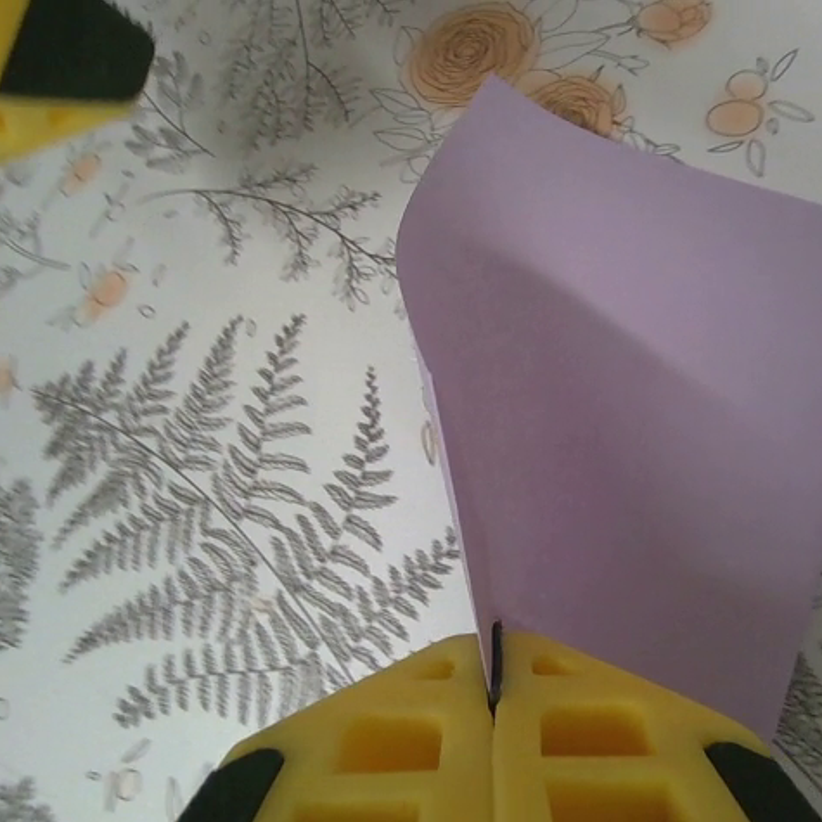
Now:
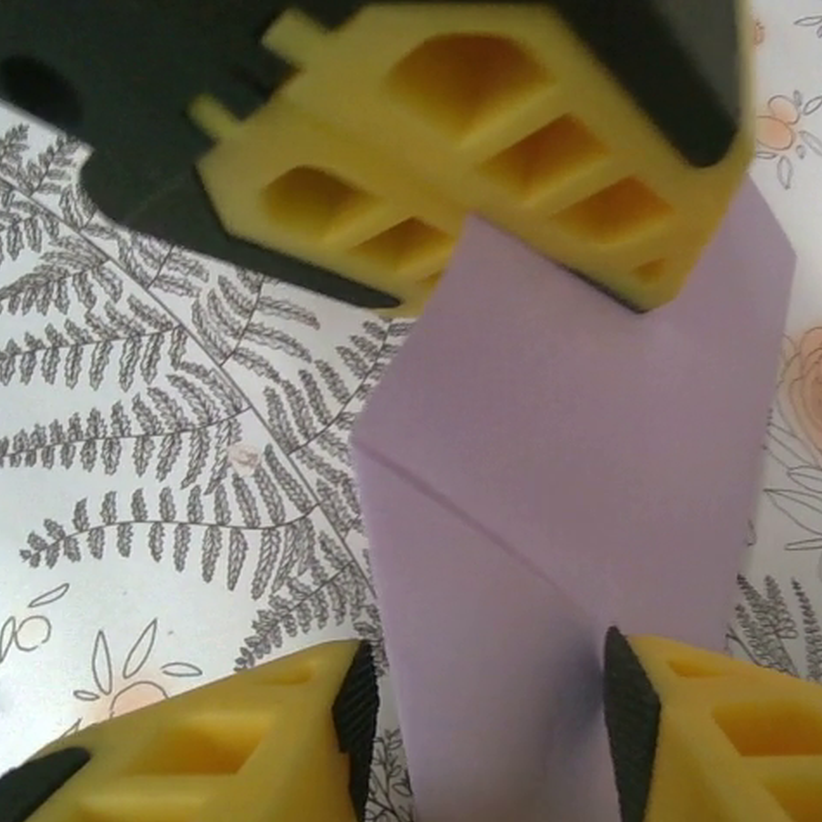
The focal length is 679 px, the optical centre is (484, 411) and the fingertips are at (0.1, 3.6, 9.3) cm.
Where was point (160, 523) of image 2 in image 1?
[205, 676]
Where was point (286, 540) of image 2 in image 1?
[300, 677]
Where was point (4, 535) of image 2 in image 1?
[103, 703]
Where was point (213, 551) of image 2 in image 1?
[246, 695]
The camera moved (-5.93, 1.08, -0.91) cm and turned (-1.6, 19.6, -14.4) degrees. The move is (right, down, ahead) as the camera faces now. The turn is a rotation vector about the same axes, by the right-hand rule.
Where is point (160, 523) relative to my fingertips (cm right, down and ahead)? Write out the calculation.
Match in image 1: (205, 676)
Lens distortion: small
With the camera's turn undone = (205, 676) rotated by (1.6, -19.6, 14.4) degrees = (-196, 590)
Parallax in x = -196 - 160 = -356 px
Pixels from centre = -196 - 484 = -680 px
Depth = (focal length × move right - pixels from centre × move ahead) / parallax = (679 × (-5.93) - (-680) × (-0.91)) / (-356) = (-4026.47 - 618.8) / (-356) = -4645.27 / (-356) = 13.0 cm
Right of the camera = (x - centre x) × depth / focal length = (160 - 484) × 13.0 / 679 = -6.2 cm
Down from the camera = (y - centre y) × depth / focal length = (523 - 411) × 13.0 / 679 = 2.1 cm
Offset = (right, down, depth) - fingertips = (-6.2, 2.1, 13.0) - (0.1, 3.6, 9.3) = (-6.3, -1.5, 3.7) cm
Would closing now pinch that exact spot? no
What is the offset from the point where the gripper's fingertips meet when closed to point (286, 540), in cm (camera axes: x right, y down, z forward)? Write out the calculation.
Match in image 1: (300, 677)
Lens distortion: small
With the camera's turn undone = (300, 677) rotated by (1.6, -19.6, 14.4) degrees = (-56, 608)
Parallax in x = -56 - 286 = -342 px
Pixels from centre = -56 - 484 = -540 px
Depth = (focal length × move right - pixels from centre × move ahead) / parallax = (679 × (-5.93) - (-540) × (-0.91)) / (-342) = (-4026.47 - 491.4) / (-342) = -4517.87 / (-342) = 13.2 cm
Right of the camera = (x - centre x) × depth / focal length = (286 - 484) × 13.2 / 679 = -3.8 cm
Down from the camera = (y - centre y) × depth / focal length = (540 - 411) × 13.2 / 679 = 2.5 cm
Offset = (right, down, depth) - fingertips = (-3.8, 2.5, 13.2) - (0.1, 3.6, 9.3) = (-3.9, -1.1, 3.9) cm
Would closing now pinch that exact spot? no
